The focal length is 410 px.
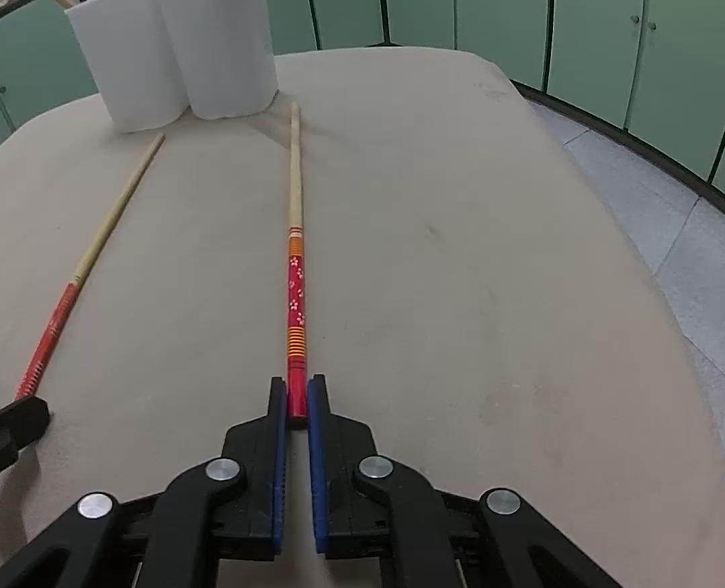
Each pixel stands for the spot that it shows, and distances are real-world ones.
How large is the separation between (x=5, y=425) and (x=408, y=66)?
381mm

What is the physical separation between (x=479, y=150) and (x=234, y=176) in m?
0.140

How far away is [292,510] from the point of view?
102 millimetres

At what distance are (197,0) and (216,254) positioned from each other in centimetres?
18.0

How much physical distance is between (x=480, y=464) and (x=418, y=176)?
0.477 feet

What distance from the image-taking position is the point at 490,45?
144.5 cm

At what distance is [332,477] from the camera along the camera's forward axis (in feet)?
0.259

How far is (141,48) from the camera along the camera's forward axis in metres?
0.228

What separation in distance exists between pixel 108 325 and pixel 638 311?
8.56 inches

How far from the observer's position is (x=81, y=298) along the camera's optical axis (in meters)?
0.159

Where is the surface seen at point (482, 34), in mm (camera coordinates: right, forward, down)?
(551, 1439, -1069)

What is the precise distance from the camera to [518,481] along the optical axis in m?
0.104

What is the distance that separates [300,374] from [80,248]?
0.151m

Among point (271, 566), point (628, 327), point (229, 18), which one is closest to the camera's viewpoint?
point (271, 566)

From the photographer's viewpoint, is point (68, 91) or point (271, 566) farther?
point (68, 91)

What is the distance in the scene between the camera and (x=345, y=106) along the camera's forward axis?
27.2cm

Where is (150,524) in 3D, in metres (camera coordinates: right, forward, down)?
(-0.038, 0.062, 0.045)

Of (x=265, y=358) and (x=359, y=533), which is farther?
(x=265, y=358)

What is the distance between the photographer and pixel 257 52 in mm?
247

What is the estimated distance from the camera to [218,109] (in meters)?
0.271

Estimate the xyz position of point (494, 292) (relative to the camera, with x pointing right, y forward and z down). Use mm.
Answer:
(50, 151, 0)

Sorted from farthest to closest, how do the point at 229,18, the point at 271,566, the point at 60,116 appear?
1. the point at 60,116
2. the point at 229,18
3. the point at 271,566

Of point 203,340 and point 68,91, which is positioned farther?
point 68,91
